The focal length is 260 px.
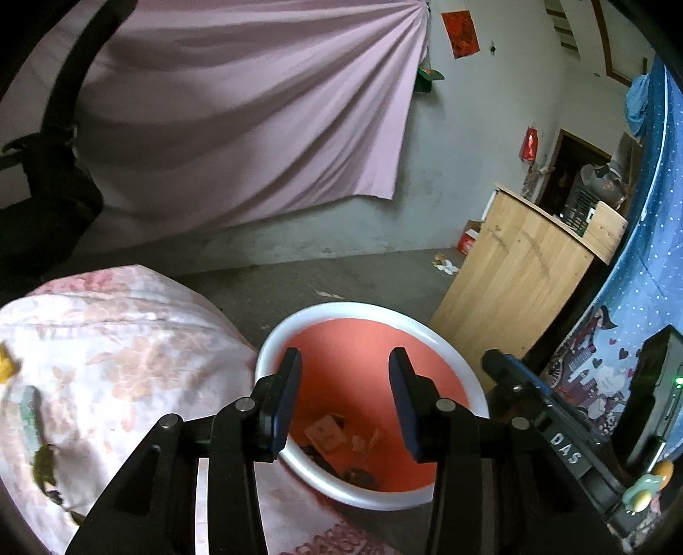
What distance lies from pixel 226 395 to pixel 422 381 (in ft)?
0.545

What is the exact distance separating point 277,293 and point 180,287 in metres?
0.862

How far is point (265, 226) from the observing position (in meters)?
1.106

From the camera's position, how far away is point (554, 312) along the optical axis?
63.5 cm

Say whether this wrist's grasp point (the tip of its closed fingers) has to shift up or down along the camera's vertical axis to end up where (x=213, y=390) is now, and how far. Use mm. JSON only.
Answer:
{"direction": "down", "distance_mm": 48}

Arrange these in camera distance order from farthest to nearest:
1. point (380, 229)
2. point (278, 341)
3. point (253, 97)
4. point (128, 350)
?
point (380, 229)
point (253, 97)
point (278, 341)
point (128, 350)

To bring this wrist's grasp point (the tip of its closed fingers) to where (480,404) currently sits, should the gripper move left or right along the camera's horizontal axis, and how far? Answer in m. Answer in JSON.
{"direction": "right", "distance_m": 0.175}

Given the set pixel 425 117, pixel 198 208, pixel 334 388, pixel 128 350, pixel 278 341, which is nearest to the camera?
pixel 128 350

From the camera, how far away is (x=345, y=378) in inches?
16.24

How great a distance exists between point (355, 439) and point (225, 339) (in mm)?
364

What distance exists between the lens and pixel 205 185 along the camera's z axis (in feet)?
2.594

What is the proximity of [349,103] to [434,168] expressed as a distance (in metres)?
0.813

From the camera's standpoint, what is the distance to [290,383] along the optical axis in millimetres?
98

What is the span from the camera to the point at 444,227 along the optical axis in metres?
1.954

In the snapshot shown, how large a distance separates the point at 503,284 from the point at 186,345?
2.961 ft

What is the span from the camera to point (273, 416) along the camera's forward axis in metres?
0.075

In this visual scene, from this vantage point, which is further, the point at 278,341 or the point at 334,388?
the point at 334,388

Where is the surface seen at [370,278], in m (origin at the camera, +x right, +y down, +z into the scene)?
(0.150, -0.051, 1.431)

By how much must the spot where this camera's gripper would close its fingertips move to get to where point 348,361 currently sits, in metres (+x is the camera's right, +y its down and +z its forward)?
(0.010, 0.077, 0.261)

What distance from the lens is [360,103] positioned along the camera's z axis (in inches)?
35.56

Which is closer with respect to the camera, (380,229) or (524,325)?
(524,325)

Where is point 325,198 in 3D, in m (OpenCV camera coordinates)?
(-0.078, -0.409, 1.151)

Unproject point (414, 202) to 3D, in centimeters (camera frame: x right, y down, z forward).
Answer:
(45.3, -54.7, 156.4)

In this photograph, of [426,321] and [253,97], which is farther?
[426,321]

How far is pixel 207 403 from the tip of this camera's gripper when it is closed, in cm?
12.3

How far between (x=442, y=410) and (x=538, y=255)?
0.845m

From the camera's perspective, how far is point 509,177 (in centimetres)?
214.5
